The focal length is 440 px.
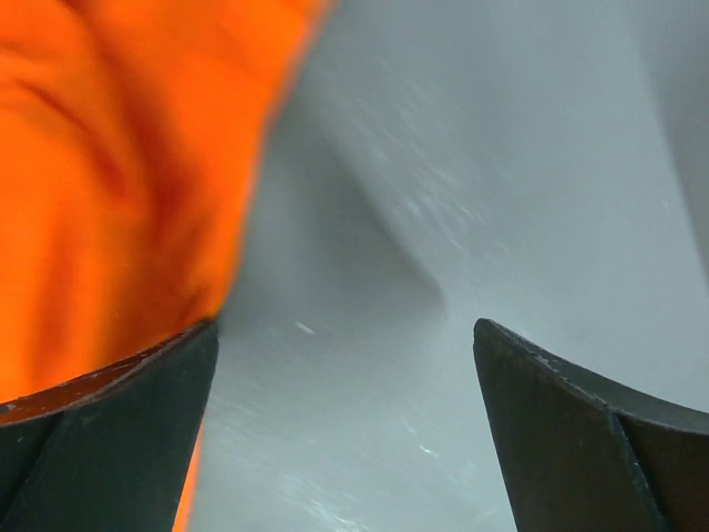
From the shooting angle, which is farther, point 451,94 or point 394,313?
point 394,313

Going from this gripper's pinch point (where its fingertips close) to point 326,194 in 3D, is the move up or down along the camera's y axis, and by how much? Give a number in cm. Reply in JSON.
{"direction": "up", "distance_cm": 4.5}

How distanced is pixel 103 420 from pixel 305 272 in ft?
0.267

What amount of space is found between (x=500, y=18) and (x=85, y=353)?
0.169 metres

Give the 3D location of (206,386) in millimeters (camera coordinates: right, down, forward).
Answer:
(-48, 38, 141)

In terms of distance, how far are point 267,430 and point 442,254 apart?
0.098 meters

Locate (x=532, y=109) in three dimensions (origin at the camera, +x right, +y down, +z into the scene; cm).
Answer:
(6.1, -5.5, 14.7)

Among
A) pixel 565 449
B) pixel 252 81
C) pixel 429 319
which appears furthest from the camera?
pixel 429 319

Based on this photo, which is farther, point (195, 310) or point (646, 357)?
point (646, 357)

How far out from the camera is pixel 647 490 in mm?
64

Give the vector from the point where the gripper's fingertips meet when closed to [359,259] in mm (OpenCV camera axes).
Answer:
(6, -24, 5)

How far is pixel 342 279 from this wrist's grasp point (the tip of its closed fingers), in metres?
0.018

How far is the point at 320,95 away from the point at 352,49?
0.016 meters

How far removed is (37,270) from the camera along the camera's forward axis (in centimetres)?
12.9

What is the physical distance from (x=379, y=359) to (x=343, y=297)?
0.032m

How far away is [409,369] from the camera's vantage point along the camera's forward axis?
175mm

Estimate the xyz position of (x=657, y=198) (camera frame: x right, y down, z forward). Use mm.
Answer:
(120, -28, 170)

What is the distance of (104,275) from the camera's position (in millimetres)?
133

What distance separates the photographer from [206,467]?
17.3cm

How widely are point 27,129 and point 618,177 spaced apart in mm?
194

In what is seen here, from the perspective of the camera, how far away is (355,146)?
13.9 centimetres

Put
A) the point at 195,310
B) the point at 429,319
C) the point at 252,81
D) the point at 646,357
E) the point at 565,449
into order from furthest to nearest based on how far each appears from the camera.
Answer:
the point at 646,357
the point at 429,319
the point at 195,310
the point at 252,81
the point at 565,449

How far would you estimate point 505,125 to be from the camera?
0.147m

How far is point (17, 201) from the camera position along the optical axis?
0.121m

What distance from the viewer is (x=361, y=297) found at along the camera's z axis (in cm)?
15.9

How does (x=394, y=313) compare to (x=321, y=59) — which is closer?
(x=321, y=59)

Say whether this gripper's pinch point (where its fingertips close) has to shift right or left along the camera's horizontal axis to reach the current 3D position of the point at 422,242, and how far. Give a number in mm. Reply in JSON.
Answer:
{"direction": "right", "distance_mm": 28}
